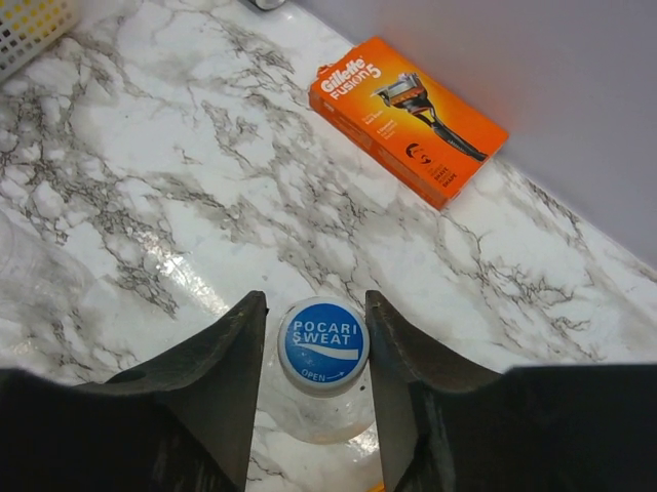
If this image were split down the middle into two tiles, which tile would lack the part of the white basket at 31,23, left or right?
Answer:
right
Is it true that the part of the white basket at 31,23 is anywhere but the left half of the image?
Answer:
no
